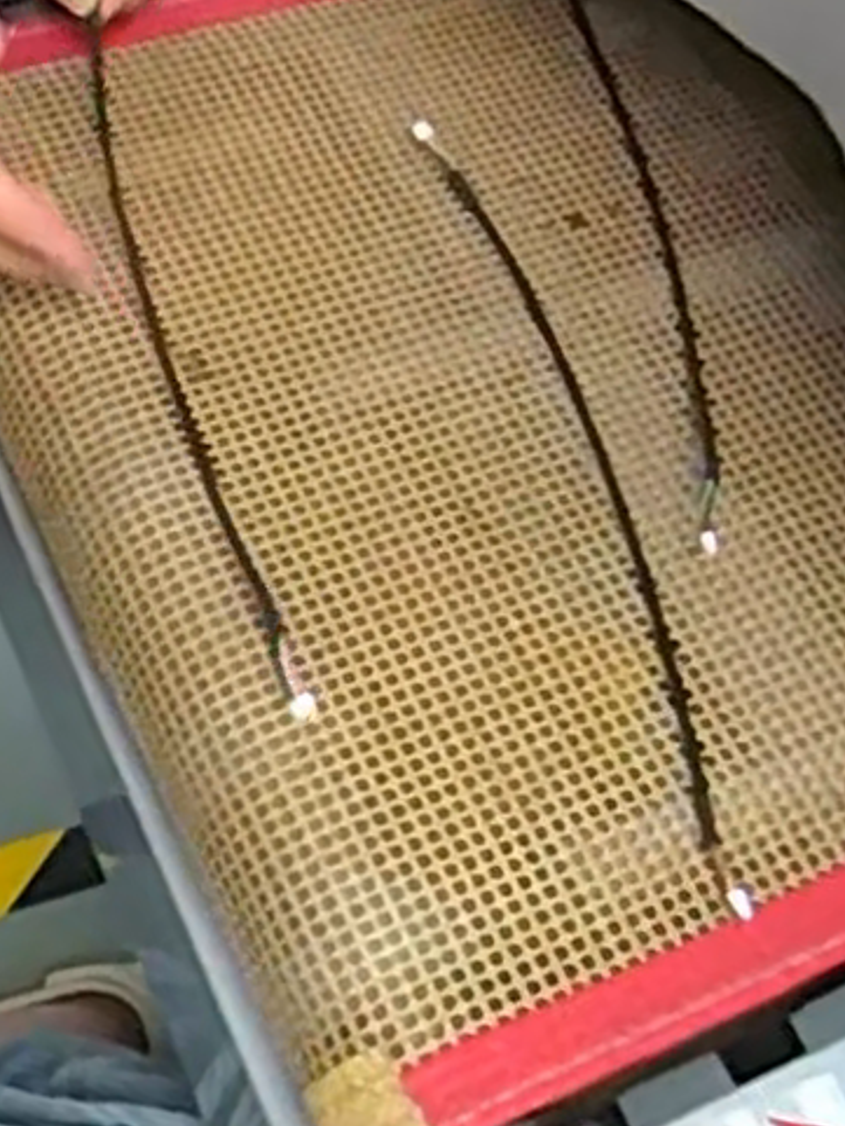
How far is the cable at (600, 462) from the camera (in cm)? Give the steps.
Edge pixels: (431, 123), (750, 915)
True span ≈ 25.4 cm
Apparent span = √((750 - 431)² + (915 - 123)²) = 854 px
Focal length ≈ 1570 px
Depth = focal length × true span / apparent span = 1570 × 25.4 / 854 = 46.7 cm
